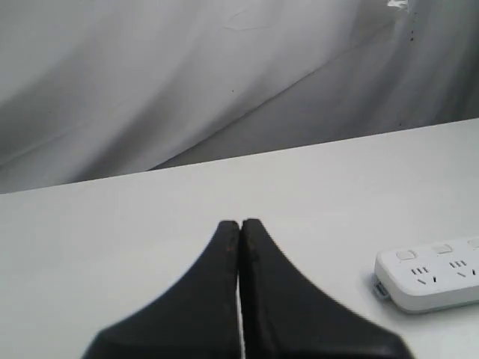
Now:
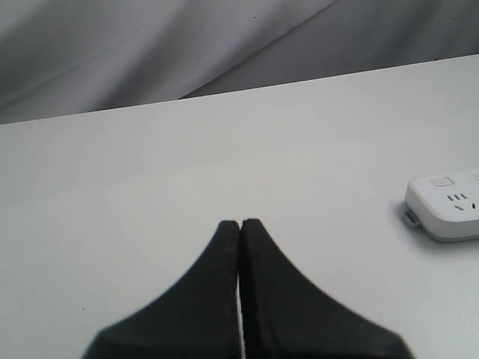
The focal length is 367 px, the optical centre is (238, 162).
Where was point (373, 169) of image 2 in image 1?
[345, 240]
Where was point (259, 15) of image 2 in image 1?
[237, 88]
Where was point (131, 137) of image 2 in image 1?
[115, 209]
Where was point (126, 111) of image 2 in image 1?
[111, 181]
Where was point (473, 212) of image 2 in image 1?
[434, 285]
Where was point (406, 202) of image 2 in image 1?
[376, 274]
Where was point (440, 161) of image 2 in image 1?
[404, 233]
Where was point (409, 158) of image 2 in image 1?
[377, 230]
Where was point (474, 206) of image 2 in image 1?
[435, 280]
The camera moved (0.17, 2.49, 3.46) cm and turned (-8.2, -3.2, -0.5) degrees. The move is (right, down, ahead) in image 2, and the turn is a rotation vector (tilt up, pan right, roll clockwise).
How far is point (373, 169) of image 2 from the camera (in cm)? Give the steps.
In image 1: (345, 240)
Lens distortion: small
With the camera's turn undone = (345, 240) rotated by (8.2, 3.2, 0.5) degrees = (365, 188)
Parallax in y = 188 - 169 = 19 px
Pixels from centre = 188 - 162 = 26 px
Depth = (focal length × move down - pixels from centre × move ahead) / parallax = (367 × 2.49 - 26 × 3.46) / 19 = (913.83 - 89.96) / 19 = 823.87 / 19 = 43.4 cm
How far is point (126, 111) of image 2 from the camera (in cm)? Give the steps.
In image 1: (111, 181)
Lens distortion: small
With the camera's turn undone = (111, 181) rotated by (8.2, 3.2, 0.5) degrees = (133, 127)
Parallax in y = 127 - 111 = 16 px
Pixels from centre = 127 - 162 = -35 px
Depth = (focal length × move down - pixels from centre × move ahead) / parallax = (367 × 2.49 - (-35) × 3.46) / 16 = (913.83 - (-121.1)) / 16 = 1034.93 / 16 = 64.7 cm
